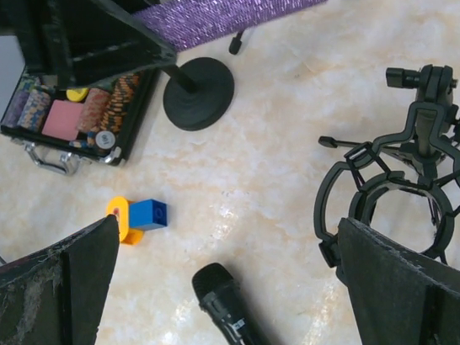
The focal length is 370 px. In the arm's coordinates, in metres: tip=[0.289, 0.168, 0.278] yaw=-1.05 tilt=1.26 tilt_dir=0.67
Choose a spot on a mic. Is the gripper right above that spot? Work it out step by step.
Mic: at (216, 288)
Spot straight below the gripper: (337, 278)
Offset right in the image ≈ -0.117 m
Offset up in the image ≈ -0.009 m
Image right, in the arm's axes = (cos(yaw), sin(yaw)) = (cos(-1.05), sin(-1.05)) = (0.498, -0.867)
Image up, in the arm's axes = (-sin(yaw), cos(yaw)) = (0.867, 0.498)
Move = offset right · image right + offset up · image up = -0.117 · (0.498, -0.867) + (-0.009) · (0.867, 0.498) = (-0.066, 0.097) m
New position = tip + move = (0.289, 0.168) + (-0.066, 0.097) = (0.223, 0.265) m
Length of the move = √((-0.066)² + 0.097²) = 0.117 m
Lined up (within 0.02 m)? 0.117 ≥ 0.02, so no
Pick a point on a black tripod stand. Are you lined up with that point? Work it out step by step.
Black tripod stand: at (422, 146)
Spot straight below the gripper: (337, 278)
Offset right in the image ≈ 0.084 m
Offset up in the image ≈ 0.056 m
Image right, in the arm's axes = (cos(yaw), sin(yaw)) = (cos(-1.05), sin(-1.05)) = (0.498, -0.867)
Image up, in the arm's axes = (-sin(yaw), cos(yaw)) = (0.867, 0.498)
Move = offset right · image right + offset up · image up = 0.084 · (0.498, -0.867) + 0.056 · (0.867, 0.498) = (0.090, -0.045) m
New position = tip + move = (0.289, 0.168) + (0.090, -0.045) = (0.379, 0.123) m
Length of the move = √(0.090² + (-0.045)²) = 0.101 m
Lined up (within 0.02 m)? 0.101 ≥ 0.02, so no
